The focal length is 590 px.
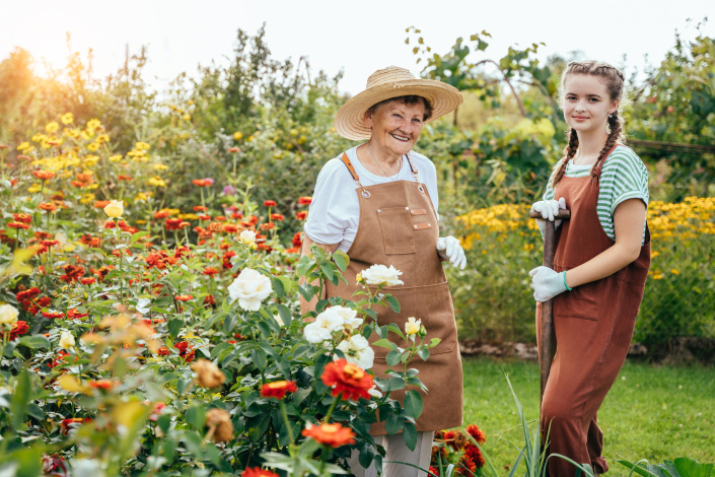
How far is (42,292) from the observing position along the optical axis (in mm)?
2629

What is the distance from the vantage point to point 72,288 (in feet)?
7.38

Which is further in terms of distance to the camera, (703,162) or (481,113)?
(481,113)

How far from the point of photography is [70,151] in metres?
4.24

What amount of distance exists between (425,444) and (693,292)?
10.6 feet

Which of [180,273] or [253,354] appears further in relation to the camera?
[180,273]

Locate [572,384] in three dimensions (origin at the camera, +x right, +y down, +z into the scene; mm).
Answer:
(680, 460, 1867)

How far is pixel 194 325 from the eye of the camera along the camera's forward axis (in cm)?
210

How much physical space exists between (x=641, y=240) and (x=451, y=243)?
1.94ft

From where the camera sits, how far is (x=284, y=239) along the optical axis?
4930 millimetres

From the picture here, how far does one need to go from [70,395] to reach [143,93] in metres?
5.75

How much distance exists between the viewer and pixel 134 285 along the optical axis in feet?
7.47

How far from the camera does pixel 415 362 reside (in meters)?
2.02

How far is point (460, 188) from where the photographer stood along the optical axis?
5695 millimetres

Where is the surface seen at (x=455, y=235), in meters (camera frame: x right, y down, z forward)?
(0.78, -0.02, 4.68)

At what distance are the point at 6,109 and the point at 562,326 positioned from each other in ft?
22.6

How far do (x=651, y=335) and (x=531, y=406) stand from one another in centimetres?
154

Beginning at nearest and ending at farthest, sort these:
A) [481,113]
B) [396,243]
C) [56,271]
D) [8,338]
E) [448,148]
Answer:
[8,338]
[396,243]
[56,271]
[448,148]
[481,113]

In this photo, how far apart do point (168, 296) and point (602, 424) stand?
2521 millimetres

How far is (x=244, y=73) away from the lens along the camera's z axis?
662 centimetres

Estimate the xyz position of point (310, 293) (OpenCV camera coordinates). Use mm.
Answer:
(-126, 149, 1595)

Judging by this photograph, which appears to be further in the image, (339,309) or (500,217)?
(500,217)

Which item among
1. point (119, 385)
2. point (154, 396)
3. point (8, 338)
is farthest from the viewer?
point (8, 338)
